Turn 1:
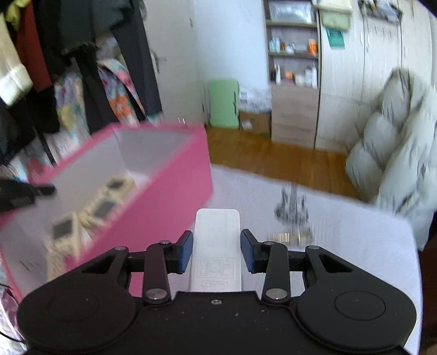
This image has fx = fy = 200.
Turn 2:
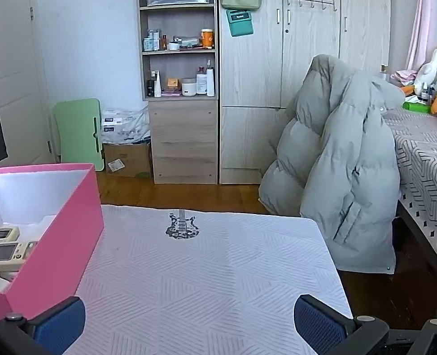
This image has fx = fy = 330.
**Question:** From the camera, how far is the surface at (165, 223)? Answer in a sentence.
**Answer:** The photo places the surface at (165, 223) at a depth of 52.8 cm.

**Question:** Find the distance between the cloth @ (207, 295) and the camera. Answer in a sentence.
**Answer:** In this image, the depth of the cloth @ (207, 295) is roughly 38.2 cm.

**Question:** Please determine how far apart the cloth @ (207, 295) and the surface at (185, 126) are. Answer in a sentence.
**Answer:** The surface at (185, 126) lies at a distance from the cloth @ (207, 295) of about 186.6 cm.

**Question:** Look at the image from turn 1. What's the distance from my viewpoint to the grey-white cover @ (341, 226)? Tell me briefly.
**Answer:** The depth of the grey-white cover @ (341, 226) is 24.3 cm.

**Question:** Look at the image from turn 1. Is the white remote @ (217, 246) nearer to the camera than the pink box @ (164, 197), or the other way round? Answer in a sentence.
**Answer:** For the pink box @ (164, 197) versus the white remote @ (217, 246), closer to the camera is the white remote.

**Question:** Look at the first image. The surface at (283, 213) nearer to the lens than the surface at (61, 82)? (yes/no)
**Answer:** Yes

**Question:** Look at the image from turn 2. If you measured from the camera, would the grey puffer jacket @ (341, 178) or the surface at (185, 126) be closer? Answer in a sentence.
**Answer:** Looking at the grey puffer jacket @ (341, 178) and the surface at (185, 126), the camera sits closer to the grey puffer jacket @ (341, 178).

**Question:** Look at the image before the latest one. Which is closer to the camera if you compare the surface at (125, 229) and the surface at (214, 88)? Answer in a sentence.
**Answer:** Between the surface at (125, 229) and the surface at (214, 88), the lens is nearest to the surface at (125, 229).

